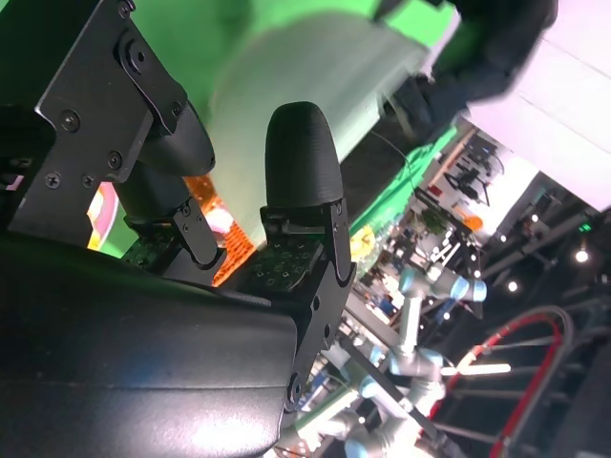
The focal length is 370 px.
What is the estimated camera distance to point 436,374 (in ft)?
5.24

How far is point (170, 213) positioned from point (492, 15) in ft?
0.89

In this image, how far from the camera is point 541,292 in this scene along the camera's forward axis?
16.679ft

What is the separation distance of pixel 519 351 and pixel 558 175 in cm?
310.7

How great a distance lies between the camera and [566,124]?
2.49 metres

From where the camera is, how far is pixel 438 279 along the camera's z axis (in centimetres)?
123.4

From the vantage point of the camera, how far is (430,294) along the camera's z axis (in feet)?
4.36

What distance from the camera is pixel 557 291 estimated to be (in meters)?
4.82

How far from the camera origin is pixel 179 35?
0.30m

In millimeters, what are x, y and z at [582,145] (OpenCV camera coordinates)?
(1849, -561, 2483)

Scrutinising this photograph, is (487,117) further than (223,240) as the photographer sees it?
Yes

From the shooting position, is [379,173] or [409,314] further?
[409,314]

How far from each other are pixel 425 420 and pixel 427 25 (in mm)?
874

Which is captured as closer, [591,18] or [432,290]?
[432,290]

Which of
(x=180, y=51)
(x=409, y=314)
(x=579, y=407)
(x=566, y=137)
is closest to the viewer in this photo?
(x=180, y=51)

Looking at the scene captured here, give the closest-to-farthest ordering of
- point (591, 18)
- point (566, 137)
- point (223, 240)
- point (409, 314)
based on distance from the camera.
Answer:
1. point (223, 240)
2. point (409, 314)
3. point (591, 18)
4. point (566, 137)

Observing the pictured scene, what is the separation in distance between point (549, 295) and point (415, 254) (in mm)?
4682

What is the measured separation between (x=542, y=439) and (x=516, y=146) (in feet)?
9.44

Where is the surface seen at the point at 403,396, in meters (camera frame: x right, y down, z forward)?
(0.225, 0.405, 0.886)

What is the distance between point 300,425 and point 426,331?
17.372ft

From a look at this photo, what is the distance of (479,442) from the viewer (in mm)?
4350

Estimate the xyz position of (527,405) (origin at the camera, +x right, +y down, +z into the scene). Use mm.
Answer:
(2209, 1806, 3721)

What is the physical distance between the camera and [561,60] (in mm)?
2318
